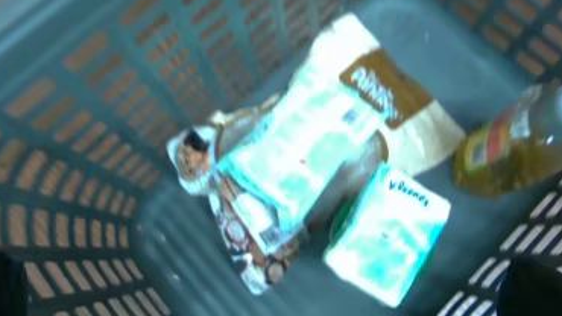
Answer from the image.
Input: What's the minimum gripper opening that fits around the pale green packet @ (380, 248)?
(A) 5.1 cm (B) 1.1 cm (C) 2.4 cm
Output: (A) 5.1 cm
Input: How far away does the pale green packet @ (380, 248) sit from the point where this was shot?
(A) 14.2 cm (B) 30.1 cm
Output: (B) 30.1 cm
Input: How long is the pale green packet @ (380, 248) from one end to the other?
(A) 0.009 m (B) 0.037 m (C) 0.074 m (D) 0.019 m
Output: (C) 0.074 m
